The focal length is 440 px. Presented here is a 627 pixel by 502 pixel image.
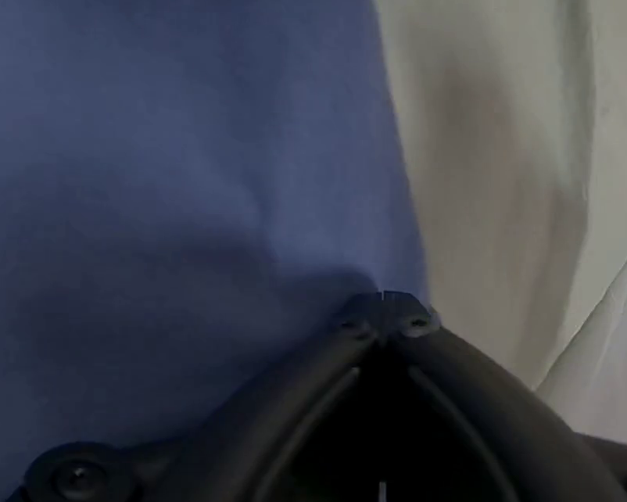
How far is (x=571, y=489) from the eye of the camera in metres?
0.05

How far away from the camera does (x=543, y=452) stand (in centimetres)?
6.0

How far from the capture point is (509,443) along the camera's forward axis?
0.211 ft

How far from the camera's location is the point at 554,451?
0.195 feet
